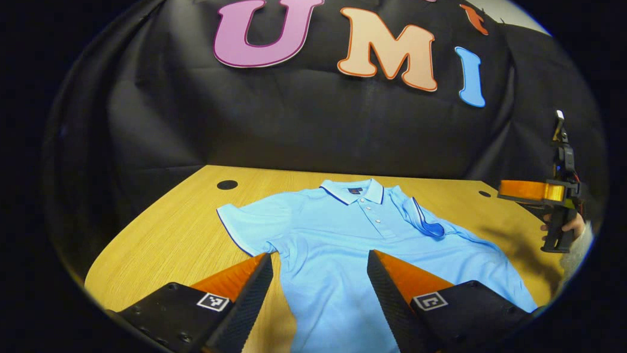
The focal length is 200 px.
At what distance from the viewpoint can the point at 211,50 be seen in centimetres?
37.8

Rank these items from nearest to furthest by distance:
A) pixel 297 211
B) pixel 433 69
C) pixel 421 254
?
pixel 421 254 < pixel 297 211 < pixel 433 69

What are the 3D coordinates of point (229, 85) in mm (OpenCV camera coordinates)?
(-237, -285, 440)

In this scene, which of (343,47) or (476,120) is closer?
(343,47)

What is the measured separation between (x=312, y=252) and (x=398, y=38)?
0.65 metres

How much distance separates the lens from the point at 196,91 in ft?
1.42

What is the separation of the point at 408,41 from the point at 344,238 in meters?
0.64

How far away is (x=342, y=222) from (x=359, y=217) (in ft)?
0.13

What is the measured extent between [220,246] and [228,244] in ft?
0.04

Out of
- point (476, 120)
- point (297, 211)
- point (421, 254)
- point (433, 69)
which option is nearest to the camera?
point (421, 254)

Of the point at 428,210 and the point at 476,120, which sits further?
the point at 476,120

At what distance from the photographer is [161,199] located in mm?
329

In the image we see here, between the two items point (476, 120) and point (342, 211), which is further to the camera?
point (476, 120)

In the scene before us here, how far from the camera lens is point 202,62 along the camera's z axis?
39.1cm

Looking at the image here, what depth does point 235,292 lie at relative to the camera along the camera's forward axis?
0.08 m

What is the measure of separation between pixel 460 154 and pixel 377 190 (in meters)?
0.41

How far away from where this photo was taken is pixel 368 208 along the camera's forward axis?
0.39 meters

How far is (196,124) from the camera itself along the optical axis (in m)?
0.48

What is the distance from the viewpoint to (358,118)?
49.7cm

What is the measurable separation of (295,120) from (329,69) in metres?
0.18

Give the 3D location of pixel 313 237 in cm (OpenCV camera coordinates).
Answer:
(-0.1, 11.0, 29.0)

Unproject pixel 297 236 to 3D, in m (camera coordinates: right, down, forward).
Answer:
(-0.026, 0.108, 0.290)

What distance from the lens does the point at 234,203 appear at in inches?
14.45
